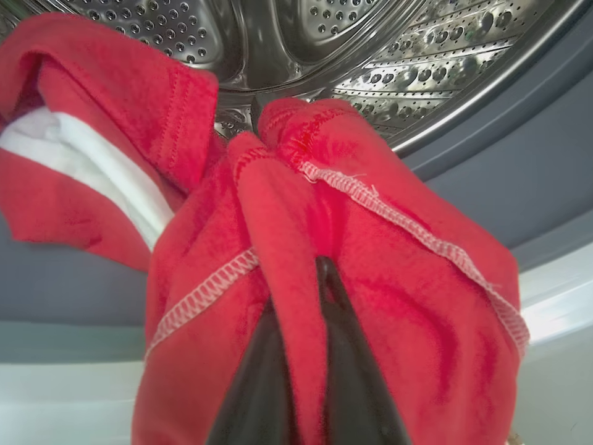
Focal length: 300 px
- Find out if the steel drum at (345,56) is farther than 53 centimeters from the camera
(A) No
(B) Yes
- (A) No
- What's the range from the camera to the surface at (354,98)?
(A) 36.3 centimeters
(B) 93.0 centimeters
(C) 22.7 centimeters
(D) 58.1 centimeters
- (A) 36.3 centimeters
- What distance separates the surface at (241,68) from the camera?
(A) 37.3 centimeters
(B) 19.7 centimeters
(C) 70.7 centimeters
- (A) 37.3 centimeters
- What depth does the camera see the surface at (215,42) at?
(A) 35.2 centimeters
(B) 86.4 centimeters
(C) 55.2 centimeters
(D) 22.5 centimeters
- (A) 35.2 centimeters
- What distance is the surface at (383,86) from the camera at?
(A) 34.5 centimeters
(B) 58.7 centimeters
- (A) 34.5 centimeters
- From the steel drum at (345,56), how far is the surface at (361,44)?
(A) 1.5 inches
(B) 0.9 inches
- (B) 0.9 inches
